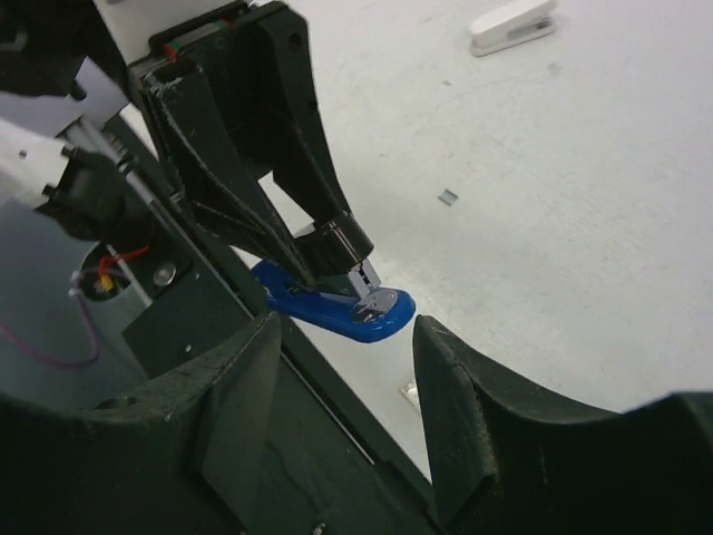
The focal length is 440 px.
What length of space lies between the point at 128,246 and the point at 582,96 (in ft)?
1.91

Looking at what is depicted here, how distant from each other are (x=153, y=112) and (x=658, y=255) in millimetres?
453

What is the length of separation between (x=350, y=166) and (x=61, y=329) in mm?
429

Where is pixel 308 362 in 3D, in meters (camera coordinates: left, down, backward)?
(0.050, 0.104, -0.471)

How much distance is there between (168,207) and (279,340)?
518mm

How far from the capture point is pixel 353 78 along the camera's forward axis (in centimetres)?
60.5

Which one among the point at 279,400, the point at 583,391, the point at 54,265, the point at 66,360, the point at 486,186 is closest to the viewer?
the point at 583,391

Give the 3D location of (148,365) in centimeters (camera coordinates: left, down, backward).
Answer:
(24.1, 11.6, -51.1)

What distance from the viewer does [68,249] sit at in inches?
24.19

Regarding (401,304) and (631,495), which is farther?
(401,304)

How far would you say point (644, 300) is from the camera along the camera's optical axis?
16.14 inches

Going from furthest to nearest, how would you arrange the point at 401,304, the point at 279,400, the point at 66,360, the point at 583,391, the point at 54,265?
the point at 54,265
the point at 66,360
the point at 279,400
the point at 583,391
the point at 401,304

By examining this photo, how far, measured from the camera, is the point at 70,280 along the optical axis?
0.59m

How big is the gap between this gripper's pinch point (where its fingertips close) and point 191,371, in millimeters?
66

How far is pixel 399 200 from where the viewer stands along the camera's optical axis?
0.52 m

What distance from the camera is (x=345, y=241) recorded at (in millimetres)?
208

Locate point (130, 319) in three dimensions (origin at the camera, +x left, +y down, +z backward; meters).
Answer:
(0.279, 0.066, -0.544)

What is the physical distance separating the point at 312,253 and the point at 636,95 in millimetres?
474

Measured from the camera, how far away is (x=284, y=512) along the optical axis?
0.42 metres

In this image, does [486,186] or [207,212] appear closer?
[207,212]

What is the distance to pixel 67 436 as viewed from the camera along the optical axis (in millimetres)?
43

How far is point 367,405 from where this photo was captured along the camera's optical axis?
43.7 cm

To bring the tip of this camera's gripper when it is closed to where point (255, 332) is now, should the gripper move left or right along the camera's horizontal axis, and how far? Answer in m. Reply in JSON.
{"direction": "left", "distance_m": 0.024}

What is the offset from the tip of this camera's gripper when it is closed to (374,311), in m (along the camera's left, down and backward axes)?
(-0.013, 0.004, -0.074)

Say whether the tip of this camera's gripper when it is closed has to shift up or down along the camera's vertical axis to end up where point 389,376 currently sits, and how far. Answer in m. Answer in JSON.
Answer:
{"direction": "down", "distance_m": 0.092}

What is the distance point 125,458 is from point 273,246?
180mm

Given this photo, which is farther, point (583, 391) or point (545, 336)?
point (545, 336)
